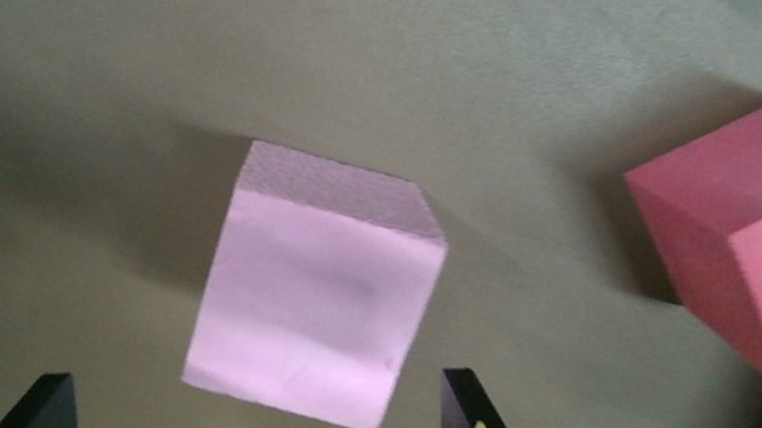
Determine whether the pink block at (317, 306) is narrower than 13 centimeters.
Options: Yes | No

Yes

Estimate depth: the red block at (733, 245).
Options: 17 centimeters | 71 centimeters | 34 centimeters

17 centimeters

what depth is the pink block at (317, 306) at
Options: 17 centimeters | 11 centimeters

17 centimeters

